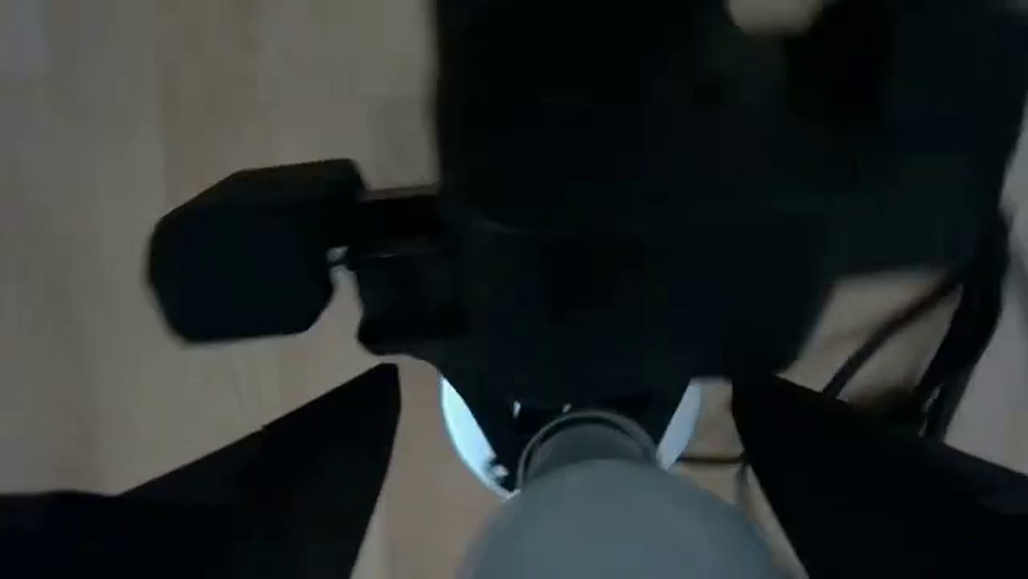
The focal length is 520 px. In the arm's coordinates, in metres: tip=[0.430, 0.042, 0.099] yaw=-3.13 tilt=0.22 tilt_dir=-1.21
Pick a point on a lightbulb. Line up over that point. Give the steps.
Lightbulb: pixel (627, 515)
Going straight down, the gripper lands at: (562, 300)
Offset right in the picture ~ 0.009 m
Offset up in the picture ~ -0.010 m
Picture right, in the arm's axes = (cos(yaw), sin(yaw)) = (cos(-3.13), sin(-3.13)) = (-1.000, -0.012)
Picture up, in the arm's axes = (-sin(yaw), cos(yaw)) = (0.012, -1.000)
Move = offset right * picture right + offset up * picture up = 0.009 * (-1.000, -0.012) + (-0.010) * (0.012, -1.000) = (-0.009, 0.010) m
Target = tip + move = (0.430, 0.042) + (-0.009, 0.010) = (0.421, 0.052) m
Length of the move = sqrt((-0.009)**2 + 0.010**2) = 0.013 m
Lined up already (within 0.02 m)? 0.013 < 0.02, so yes
